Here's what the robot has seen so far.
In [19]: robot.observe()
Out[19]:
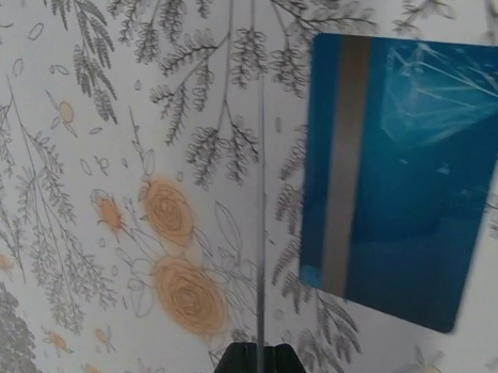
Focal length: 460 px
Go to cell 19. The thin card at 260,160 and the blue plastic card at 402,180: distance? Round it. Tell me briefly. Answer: Estimated: 5 cm.
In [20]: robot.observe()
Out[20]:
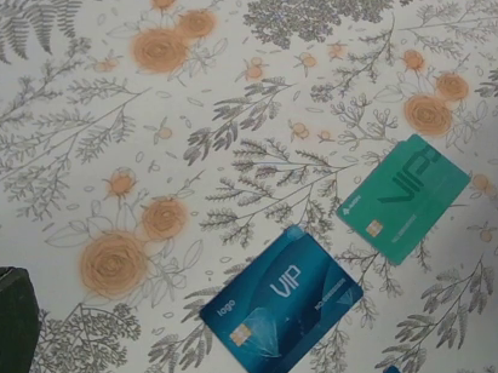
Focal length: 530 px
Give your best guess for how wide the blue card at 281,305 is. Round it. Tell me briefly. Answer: I'd say 8 cm.
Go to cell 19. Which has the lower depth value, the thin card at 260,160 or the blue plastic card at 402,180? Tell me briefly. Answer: The closer one is the blue plastic card.
